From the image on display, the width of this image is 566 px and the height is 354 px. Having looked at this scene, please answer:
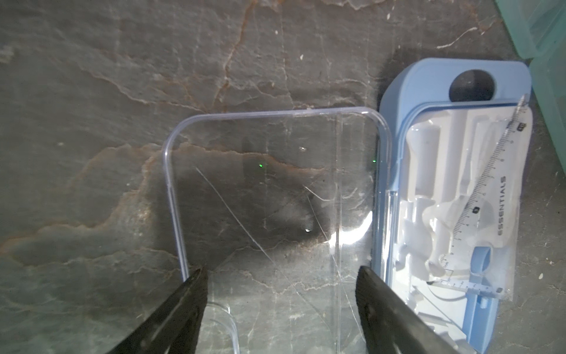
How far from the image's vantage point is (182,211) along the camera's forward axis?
90 millimetres

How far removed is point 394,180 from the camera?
10.0cm

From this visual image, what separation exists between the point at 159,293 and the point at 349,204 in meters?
0.11

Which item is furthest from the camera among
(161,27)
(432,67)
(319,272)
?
(319,272)

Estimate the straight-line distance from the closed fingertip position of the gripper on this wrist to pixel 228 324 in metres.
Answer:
0.04

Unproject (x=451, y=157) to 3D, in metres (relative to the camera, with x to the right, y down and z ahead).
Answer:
(0.088, -0.006, 0.103)

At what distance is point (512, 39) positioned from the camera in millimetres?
128

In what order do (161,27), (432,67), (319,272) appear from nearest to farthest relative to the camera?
(161,27), (432,67), (319,272)

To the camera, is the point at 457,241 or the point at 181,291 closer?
the point at 181,291

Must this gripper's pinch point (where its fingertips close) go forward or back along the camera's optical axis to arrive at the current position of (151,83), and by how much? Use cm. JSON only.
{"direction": "back", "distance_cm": 1.8}

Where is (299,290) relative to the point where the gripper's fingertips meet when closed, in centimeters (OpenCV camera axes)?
(1.0, 1.5, 2.1)

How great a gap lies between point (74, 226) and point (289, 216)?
91 mm

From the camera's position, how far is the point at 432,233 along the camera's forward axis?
0.366 feet

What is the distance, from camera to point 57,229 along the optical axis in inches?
3.05

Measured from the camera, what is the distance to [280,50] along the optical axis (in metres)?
0.09

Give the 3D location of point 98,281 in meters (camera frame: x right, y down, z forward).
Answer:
(-0.079, 0.045, 0.085)

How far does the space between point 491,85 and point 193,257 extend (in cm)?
18.4

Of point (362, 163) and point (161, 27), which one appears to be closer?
point (161, 27)

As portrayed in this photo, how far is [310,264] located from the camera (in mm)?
115

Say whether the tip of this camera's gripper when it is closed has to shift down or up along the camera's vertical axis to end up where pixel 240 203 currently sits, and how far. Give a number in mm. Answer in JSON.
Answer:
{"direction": "up", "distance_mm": 35}

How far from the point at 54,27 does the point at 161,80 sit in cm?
3.4

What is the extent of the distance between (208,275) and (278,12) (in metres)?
0.12

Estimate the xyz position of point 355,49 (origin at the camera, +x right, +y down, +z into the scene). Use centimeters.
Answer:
(3.7, -5.7, 9.9)

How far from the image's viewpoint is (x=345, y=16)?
0.311 feet

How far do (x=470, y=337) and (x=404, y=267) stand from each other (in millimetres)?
98

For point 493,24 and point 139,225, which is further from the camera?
point 493,24

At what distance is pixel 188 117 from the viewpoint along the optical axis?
0.08 m
